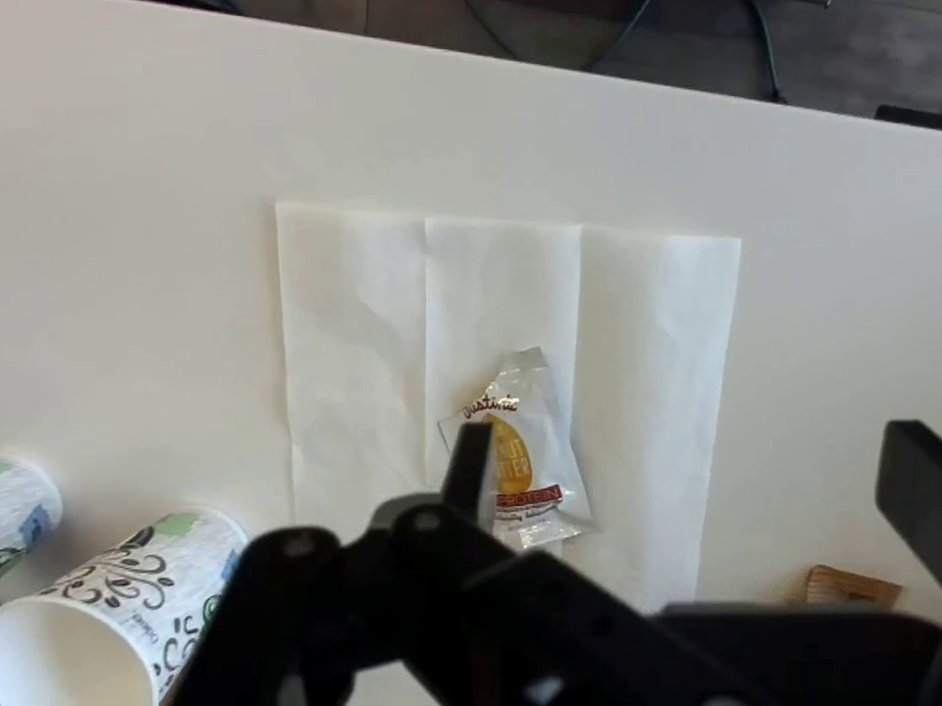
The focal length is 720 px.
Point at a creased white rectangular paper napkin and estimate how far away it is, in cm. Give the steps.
Pixel: (657, 280)
Opposite edges: (574, 415), (715, 426)
Size in the image = sqrt((715 - 574)^2 + (426 - 415)^2) = 141 px
Actual size: about 7.5 cm
Distance from the camera = focal length * actual size / size in the image = 720 * 7.5 / 141 = 38.3 cm
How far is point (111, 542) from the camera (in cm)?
45.6
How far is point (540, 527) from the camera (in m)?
0.405
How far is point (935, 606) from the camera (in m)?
0.399
